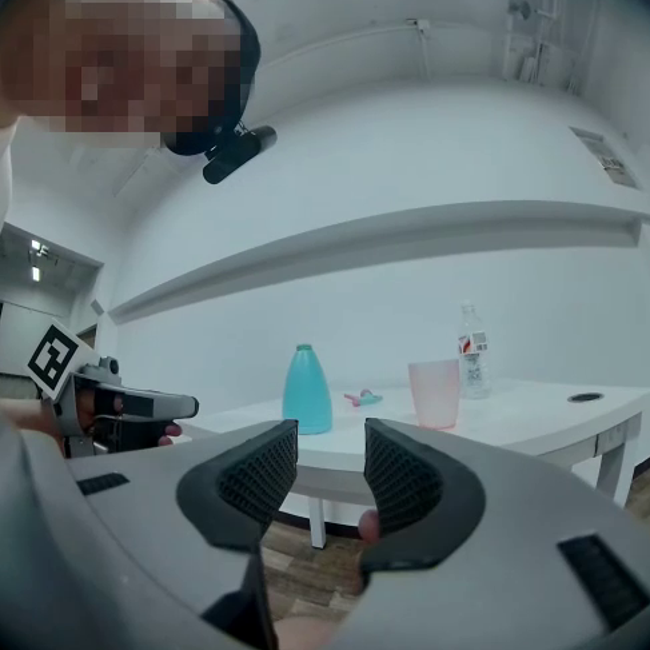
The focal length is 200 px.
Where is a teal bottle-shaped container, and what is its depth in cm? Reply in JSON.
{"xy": [306, 389], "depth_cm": 29.4}
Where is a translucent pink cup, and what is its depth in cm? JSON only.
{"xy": [433, 379], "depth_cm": 24.9}
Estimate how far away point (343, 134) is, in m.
1.005
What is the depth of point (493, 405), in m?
0.312
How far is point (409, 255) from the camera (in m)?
0.875
